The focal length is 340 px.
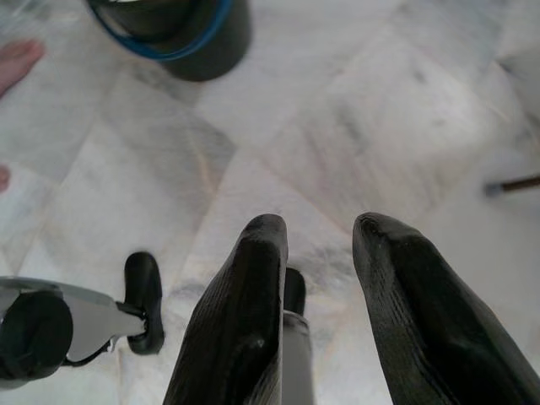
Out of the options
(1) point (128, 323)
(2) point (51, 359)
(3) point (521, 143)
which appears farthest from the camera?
(3) point (521, 143)

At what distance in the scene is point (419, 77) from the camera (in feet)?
2.271

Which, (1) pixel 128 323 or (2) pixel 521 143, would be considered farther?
(2) pixel 521 143

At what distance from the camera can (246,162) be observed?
70.2 centimetres

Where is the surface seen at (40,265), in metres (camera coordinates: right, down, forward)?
(-0.485, 0.145, 0.731)

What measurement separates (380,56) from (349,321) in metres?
0.535

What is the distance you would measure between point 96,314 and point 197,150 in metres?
0.374

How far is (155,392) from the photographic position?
67.0cm

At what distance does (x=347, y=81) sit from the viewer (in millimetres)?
704

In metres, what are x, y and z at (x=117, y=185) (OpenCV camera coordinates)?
(-0.317, -0.026, 0.726)

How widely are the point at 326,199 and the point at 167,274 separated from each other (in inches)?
13.93

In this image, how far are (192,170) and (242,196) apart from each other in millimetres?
118

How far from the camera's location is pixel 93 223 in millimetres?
723

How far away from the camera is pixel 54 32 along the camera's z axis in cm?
82.8

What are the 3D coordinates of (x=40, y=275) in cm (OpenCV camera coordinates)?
(-48.5, 16.7, 73.2)

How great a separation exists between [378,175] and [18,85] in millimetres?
844

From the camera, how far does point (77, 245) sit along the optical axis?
28.51 inches

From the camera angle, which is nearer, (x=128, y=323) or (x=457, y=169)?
(x=128, y=323)

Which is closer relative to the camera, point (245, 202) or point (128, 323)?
point (128, 323)

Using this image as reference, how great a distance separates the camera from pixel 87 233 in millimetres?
724

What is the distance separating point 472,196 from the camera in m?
0.665

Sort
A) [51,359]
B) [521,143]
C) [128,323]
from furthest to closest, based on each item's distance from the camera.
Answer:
[521,143] > [128,323] > [51,359]

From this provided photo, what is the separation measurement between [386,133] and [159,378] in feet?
2.176
